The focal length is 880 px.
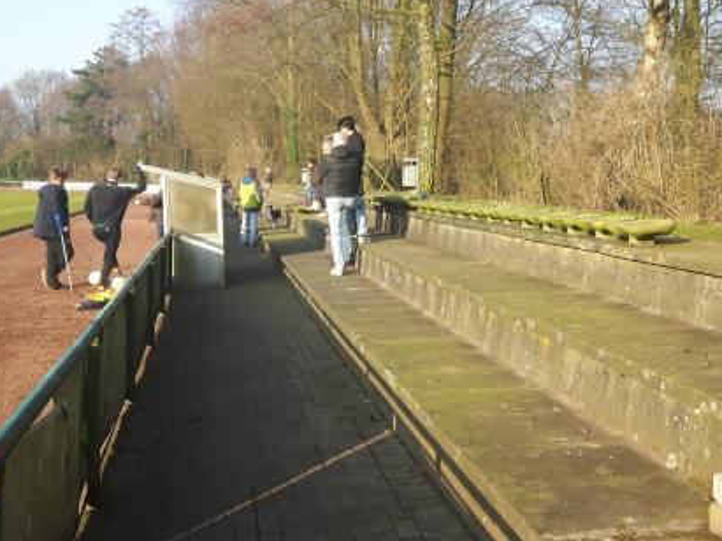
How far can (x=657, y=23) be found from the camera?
12452mm

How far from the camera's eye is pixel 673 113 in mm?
10225

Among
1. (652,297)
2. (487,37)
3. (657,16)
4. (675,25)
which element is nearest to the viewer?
(652,297)

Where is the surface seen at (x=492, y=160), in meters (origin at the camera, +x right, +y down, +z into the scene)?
(2.40, -2.00, 15.92)

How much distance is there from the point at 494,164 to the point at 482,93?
10.8m

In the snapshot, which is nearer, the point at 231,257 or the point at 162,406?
the point at 162,406

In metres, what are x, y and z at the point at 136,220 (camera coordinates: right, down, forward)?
(-9.49, -2.13, 37.26)

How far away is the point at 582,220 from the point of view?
758cm

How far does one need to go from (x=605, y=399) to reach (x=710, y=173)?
562 centimetres

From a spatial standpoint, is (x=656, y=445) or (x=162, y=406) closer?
(x=656, y=445)

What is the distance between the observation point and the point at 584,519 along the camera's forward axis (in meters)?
3.52

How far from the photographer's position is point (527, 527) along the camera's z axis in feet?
11.4

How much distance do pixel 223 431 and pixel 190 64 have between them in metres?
50.5

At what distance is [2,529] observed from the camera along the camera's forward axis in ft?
9.30

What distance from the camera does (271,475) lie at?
5.12 meters

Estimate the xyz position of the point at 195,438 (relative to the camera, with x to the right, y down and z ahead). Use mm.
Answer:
(-1101, 1117, 5939)

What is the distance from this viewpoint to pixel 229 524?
4.40 meters

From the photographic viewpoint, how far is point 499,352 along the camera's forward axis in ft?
22.0

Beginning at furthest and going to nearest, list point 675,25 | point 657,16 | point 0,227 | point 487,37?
point 0,227
point 487,37
point 675,25
point 657,16

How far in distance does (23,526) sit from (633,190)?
8.61 metres

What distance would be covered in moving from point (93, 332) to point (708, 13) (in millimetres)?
17610

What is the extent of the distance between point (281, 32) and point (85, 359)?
23677 mm
